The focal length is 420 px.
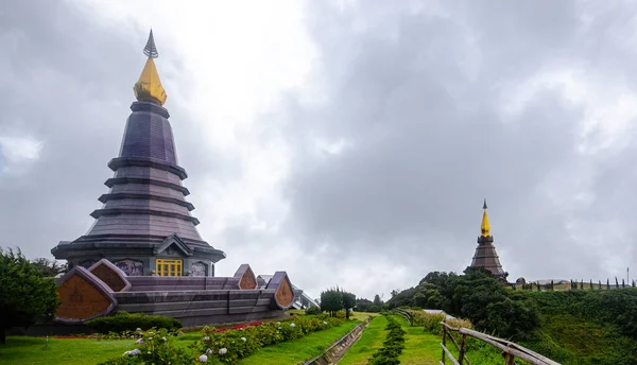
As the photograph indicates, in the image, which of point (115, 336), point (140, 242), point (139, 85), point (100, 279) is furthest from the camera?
point (139, 85)

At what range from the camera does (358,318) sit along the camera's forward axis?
116 ft

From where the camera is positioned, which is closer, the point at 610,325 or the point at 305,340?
the point at 305,340

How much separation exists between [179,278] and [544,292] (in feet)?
118

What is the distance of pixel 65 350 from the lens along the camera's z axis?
11.3 metres

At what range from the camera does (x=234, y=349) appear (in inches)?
453

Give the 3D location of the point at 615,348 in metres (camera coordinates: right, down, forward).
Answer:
(22.24, 12.45, 31.66)

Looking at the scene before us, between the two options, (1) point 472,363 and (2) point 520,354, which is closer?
(2) point 520,354

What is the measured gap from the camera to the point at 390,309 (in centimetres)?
5084

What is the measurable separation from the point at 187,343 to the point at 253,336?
1975 mm

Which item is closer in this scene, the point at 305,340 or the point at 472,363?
the point at 472,363

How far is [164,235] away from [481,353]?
20035mm

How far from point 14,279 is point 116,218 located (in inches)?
606

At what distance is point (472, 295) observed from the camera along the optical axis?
3328cm

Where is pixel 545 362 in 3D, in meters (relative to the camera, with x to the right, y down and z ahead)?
(2.41, 1.91, 4.48)

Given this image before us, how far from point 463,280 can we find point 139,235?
28180mm

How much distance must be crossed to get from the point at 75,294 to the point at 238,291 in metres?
7.94

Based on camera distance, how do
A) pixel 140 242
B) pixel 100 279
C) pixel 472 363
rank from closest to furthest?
pixel 472 363 < pixel 100 279 < pixel 140 242

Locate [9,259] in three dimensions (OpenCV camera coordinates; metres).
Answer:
(-9.05, 2.25, 12.35)

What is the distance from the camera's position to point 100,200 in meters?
28.4

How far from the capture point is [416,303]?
43594 millimetres

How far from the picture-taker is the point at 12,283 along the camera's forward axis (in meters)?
11.5

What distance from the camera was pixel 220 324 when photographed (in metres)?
21.8
